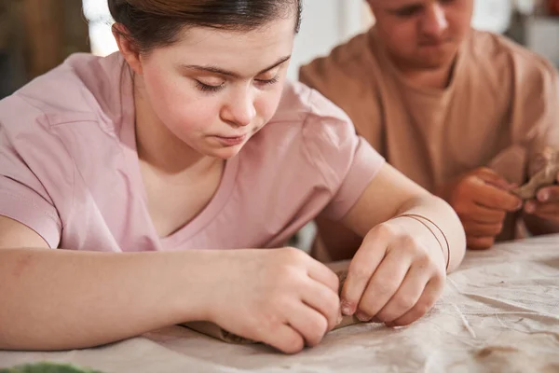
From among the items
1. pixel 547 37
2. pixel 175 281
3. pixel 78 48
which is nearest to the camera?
pixel 175 281

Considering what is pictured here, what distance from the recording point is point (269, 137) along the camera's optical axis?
100 centimetres

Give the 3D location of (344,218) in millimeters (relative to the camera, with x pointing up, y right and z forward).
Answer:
(-53, 107, 1063)

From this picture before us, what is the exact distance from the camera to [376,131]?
1.41 metres

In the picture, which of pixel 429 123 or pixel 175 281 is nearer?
pixel 175 281

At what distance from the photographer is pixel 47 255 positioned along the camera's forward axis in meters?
0.70

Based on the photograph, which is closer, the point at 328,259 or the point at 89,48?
the point at 328,259

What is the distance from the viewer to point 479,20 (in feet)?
11.3

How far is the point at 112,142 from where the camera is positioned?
898 mm

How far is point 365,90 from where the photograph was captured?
139 cm

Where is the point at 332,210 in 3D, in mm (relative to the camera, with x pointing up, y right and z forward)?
(-39, 87, 1062)

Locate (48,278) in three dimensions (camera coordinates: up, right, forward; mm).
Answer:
(-97, -244, 683)

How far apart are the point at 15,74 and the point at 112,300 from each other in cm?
315

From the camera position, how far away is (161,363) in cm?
64

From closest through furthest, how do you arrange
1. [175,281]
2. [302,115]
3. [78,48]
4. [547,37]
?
[175,281]
[302,115]
[547,37]
[78,48]

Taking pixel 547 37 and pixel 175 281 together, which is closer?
pixel 175 281

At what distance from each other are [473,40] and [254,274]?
0.99 metres

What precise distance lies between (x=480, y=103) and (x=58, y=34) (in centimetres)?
273

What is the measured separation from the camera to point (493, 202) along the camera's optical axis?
3.73 feet

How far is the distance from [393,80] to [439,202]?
53cm

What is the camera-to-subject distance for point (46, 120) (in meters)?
0.84

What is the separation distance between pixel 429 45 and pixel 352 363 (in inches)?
32.9

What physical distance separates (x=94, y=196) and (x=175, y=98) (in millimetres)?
186
